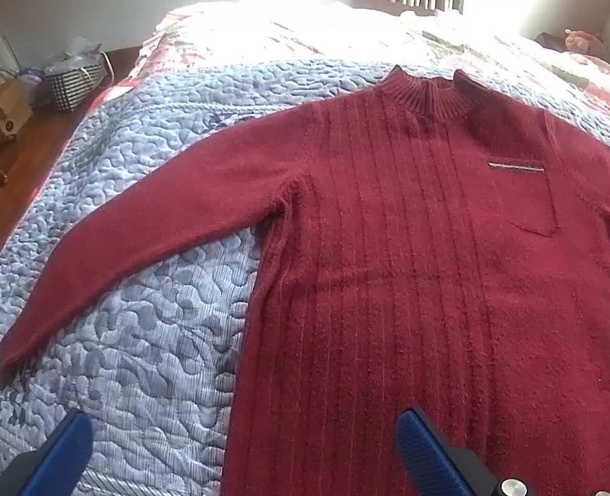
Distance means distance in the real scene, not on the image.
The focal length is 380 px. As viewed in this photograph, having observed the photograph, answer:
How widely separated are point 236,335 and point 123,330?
0.328 feet

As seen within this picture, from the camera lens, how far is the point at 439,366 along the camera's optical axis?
0.962 ft

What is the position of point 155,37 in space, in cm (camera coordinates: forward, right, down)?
(115.4, -50.1, -79.4)

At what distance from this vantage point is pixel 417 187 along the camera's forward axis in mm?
417

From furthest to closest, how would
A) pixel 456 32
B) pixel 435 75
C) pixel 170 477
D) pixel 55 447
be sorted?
pixel 456 32 > pixel 435 75 > pixel 170 477 > pixel 55 447

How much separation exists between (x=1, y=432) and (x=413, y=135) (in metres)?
0.619

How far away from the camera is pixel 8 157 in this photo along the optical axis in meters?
1.577

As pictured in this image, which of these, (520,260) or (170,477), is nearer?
(170,477)

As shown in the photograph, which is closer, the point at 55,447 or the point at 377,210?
the point at 55,447

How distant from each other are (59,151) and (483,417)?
2009mm

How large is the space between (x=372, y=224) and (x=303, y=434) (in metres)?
0.215

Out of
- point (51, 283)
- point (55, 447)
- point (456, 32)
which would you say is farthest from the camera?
point (456, 32)

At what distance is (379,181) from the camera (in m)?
0.421

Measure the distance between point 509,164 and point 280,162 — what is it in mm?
296

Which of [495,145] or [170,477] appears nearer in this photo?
[170,477]

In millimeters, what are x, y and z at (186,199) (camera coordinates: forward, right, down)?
(388, -125, -54)

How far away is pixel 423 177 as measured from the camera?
1.386 ft

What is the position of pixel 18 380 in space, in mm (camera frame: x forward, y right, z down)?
(324, -330, 146)

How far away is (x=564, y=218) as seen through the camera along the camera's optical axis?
0.389 meters

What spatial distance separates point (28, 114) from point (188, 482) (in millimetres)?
2422

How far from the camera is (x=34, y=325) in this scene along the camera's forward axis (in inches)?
13.50

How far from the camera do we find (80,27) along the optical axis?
163.4 cm

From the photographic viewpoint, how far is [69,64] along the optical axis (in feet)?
5.295
